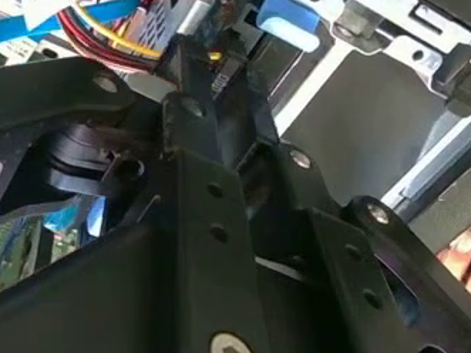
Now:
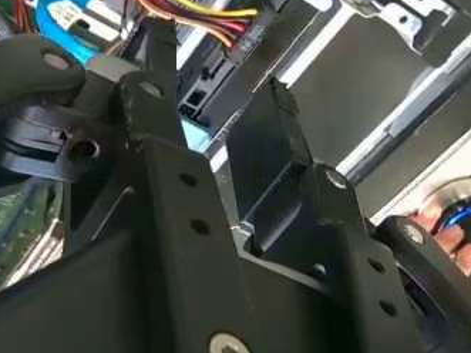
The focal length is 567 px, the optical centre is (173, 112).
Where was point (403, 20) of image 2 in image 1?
[417, 56]
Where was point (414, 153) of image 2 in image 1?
[440, 221]
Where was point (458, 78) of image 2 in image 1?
out of view
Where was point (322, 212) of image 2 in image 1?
on the gripper
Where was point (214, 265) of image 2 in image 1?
on the gripper
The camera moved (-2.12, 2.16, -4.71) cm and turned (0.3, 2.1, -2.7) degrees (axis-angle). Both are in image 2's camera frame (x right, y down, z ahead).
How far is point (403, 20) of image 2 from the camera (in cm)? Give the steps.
In image 1: (417, 56)
Lens distortion: small
Corrected for the turn = (417, 56) rotated by (-0.3, -2.1, 2.7) degrees = (395, 71)
Disparity in y = 71 - 20 = 51 px
Pixels from centre = 71 - 112 = -41 px
Depth = (focal length × move down - pixels from centre × move ahead) / disparity = (567 × 2.16 - (-41) × (-4.71)) / 51 = (1224.72 - 193.11) / 51 = 1031.61 / 51 = 20.2 cm
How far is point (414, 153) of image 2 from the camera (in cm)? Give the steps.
In image 1: (440, 221)
Lens distortion: small
Corrected for the turn = (440, 221) rotated by (-0.3, -2.1, 2.7) degrees = (410, 234)
Disparity in y = 234 - 153 = 81 px
Pixels from centre = 234 - 112 = 122 px
Depth = (focal length × move down - pixels from centre × move ahead) / disparity = (567 × 2.16 - 122 × (-4.71)) / 81 = (1224.72 - (-574.62)) / 81 = 1799.34 / 81 = 22.2 cm
